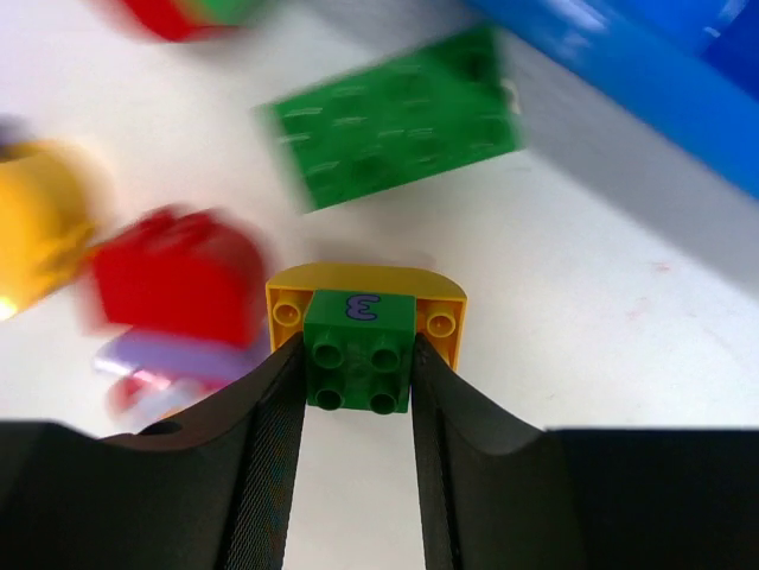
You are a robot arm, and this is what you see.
Tapping the red brick located at (178, 279) on its left edge sends it which way, away from the centre or toward the centre of the image?
Toward the centre.

In a horizontally flipped print of this photo, which half, right or left, should you tell a friend to check for the red brick located at (178, 279)?
Right.

